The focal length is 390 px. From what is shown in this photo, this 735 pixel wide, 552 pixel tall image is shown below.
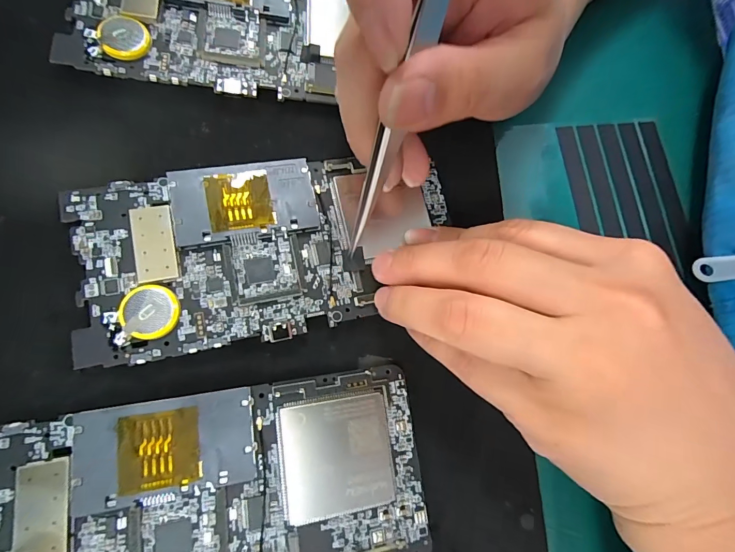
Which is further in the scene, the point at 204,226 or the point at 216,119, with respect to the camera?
the point at 216,119

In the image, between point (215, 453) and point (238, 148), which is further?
point (238, 148)

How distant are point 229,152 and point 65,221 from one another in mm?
69

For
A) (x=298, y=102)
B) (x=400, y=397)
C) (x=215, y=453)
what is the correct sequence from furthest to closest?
(x=298, y=102)
(x=400, y=397)
(x=215, y=453)

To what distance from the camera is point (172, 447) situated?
136mm

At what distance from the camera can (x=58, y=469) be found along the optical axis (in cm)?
12.6

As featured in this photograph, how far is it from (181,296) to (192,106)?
0.088 metres

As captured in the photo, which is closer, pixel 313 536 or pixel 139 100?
pixel 313 536

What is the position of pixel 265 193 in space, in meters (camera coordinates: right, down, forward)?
(-0.043, -0.034, 0.164)

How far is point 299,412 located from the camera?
15.1 cm

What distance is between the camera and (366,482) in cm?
14.7

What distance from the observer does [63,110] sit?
0.541 ft

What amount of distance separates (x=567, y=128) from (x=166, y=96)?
205 millimetres

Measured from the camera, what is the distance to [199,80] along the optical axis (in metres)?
0.174

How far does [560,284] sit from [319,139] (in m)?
0.126

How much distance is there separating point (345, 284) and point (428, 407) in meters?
0.062

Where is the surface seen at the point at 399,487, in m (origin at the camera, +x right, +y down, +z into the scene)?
(0.013, 0.082, 0.152)

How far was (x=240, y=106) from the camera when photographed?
18.0 centimetres

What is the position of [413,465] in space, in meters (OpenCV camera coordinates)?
(0.018, 0.076, 0.156)

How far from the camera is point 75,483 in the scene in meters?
0.126

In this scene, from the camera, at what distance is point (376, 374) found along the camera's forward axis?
162 millimetres

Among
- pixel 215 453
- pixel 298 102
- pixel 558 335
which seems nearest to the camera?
pixel 558 335
